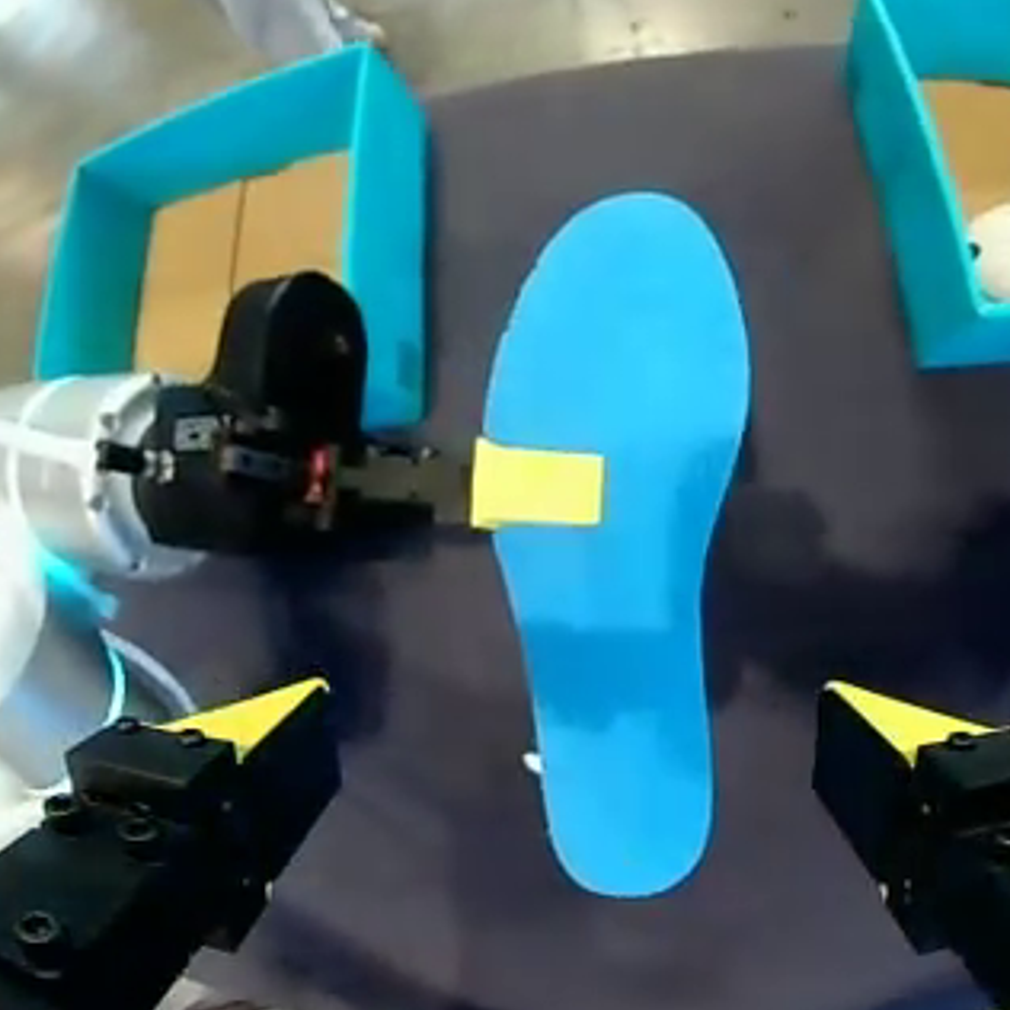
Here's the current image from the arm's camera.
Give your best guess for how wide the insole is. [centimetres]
7.0 centimetres
